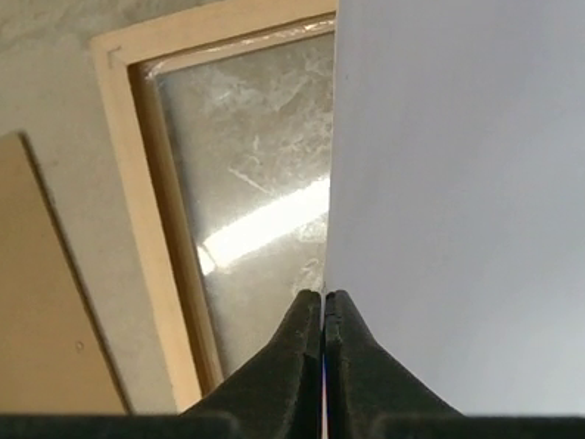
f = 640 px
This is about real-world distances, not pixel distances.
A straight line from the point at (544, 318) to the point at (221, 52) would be 6.6 inches long.
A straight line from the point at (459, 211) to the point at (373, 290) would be 1.7 inches long.
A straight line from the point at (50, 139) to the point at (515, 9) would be 8.4 inches long.
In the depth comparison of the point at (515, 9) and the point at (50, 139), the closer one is the point at (515, 9).
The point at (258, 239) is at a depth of 11.1 inches.
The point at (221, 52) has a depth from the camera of 10.4 inches.
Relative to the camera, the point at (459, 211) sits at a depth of 9.3 inches.
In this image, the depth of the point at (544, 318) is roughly 9.5 inches.
